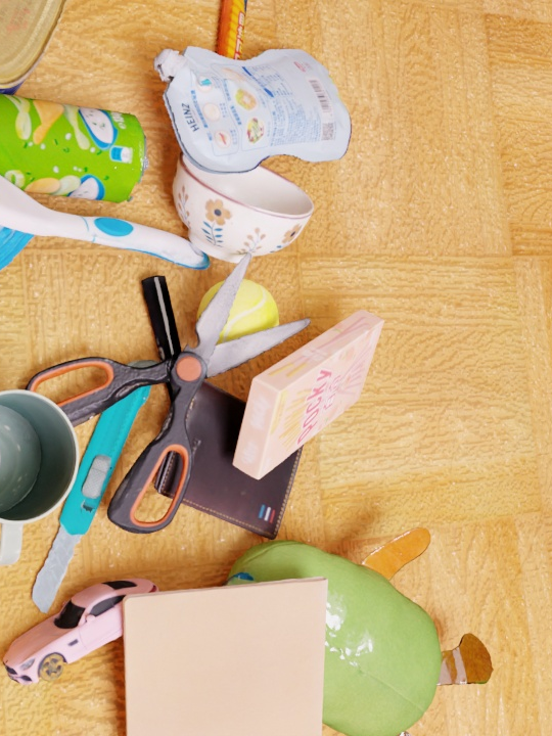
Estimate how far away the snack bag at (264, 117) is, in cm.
76.2
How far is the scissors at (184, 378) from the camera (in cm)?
69.9
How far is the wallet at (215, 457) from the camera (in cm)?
74.3
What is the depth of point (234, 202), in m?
0.715
